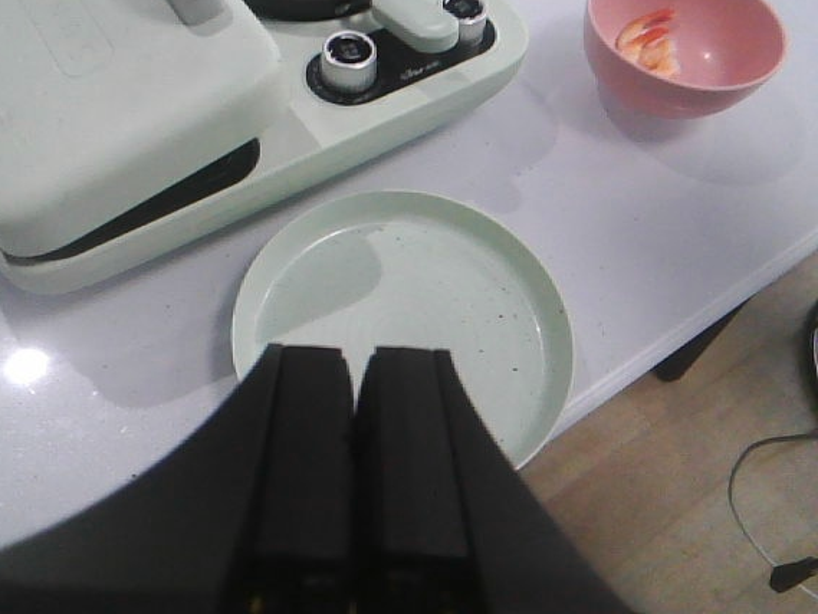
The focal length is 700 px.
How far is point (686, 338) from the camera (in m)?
0.416
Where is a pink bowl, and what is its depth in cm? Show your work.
Position in the image: (729, 39)
Edge pixels: (584, 38), (785, 38)
Span in the image = 785 - 584 = 201 px
Real span: about 13.5 cm
Depth = focal length * real span / span in the image = 700 * 13.5 / 201 = 47.0 cm
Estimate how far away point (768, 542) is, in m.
1.089
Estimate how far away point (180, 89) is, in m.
0.335
